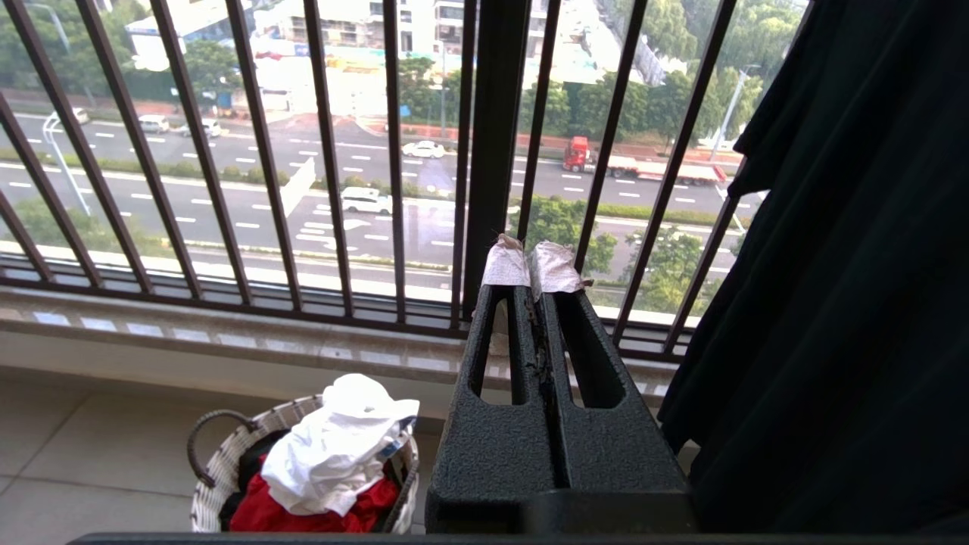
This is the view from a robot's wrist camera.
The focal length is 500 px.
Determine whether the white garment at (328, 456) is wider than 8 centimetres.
Yes.
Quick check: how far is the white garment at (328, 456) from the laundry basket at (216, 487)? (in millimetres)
I get 270 millimetres.
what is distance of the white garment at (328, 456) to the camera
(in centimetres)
Approximately 79 centimetres.
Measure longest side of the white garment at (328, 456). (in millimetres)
around 251 millimetres
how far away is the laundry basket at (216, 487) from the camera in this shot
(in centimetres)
Its depth is about 89 centimetres.
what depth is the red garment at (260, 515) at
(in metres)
Its depth is about 0.83 metres.
